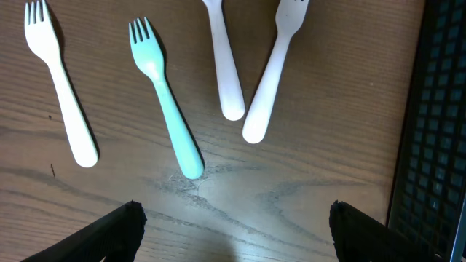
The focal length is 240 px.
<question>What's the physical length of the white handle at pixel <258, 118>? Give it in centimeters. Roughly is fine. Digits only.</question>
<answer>10</answer>
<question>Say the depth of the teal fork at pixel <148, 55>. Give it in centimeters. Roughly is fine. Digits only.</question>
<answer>21</answer>
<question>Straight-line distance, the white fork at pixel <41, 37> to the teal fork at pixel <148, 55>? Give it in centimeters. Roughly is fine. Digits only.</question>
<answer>10</answer>
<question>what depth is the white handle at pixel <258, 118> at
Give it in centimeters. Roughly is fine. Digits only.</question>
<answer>23</answer>
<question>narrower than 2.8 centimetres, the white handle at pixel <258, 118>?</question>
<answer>yes</answer>
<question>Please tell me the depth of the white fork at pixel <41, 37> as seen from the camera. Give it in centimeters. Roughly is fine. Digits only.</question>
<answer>21</answer>
